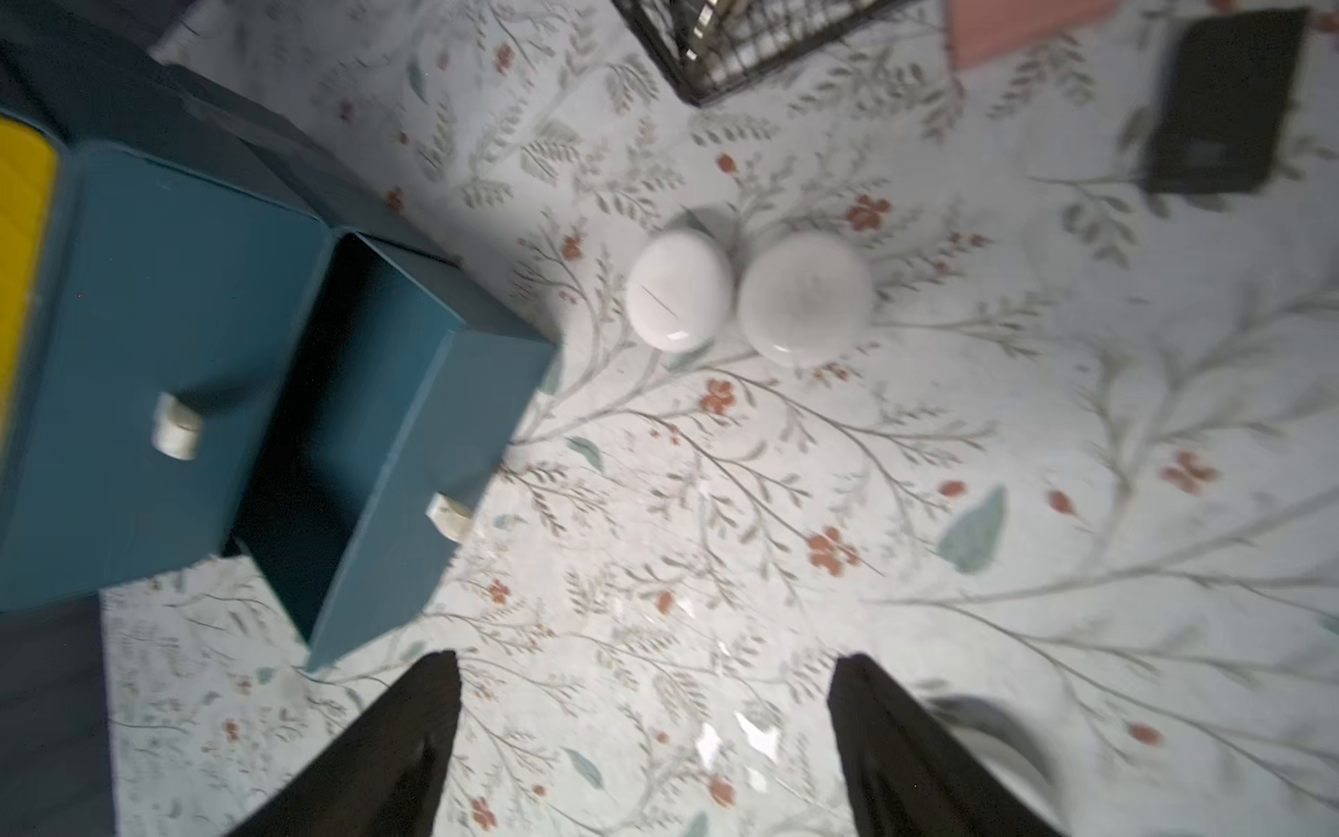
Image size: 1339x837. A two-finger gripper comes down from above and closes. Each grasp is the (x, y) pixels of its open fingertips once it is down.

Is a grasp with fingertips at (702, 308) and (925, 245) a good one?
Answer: No

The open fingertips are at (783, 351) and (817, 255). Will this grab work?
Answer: No

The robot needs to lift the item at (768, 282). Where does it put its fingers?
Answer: [[732, 359], [892, 246]]

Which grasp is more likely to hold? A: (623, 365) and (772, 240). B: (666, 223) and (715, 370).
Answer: B

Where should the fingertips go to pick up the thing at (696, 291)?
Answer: [[649, 370], [725, 218]]

